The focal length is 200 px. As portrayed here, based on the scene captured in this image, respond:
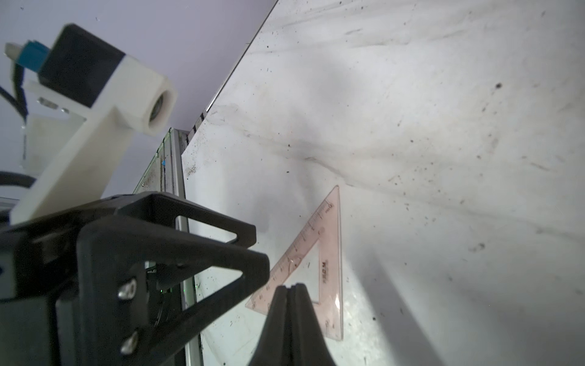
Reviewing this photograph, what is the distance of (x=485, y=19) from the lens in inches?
4.41

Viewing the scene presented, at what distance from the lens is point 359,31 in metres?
0.17

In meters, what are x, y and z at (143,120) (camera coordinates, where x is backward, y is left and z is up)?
(-0.110, 0.078, 0.030)

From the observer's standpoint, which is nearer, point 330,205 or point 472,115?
point 472,115

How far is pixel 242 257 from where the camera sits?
0.354ft

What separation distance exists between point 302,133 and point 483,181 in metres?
0.12

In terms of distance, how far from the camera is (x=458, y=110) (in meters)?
0.11

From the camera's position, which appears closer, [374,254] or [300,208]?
[374,254]

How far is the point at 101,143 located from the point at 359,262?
155mm

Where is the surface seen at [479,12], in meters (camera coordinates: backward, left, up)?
(-0.115, -0.108, 0.087)

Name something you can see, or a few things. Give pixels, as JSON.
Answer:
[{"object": "pinkish see-through triangular set square", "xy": [325, 269]}]

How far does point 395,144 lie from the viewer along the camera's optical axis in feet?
0.42

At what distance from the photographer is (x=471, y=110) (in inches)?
4.17

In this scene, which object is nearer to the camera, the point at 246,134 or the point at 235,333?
the point at 235,333

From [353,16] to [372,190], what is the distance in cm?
14.7

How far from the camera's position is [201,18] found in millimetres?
327

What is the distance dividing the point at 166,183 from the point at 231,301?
335 mm

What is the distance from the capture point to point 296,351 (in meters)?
0.06
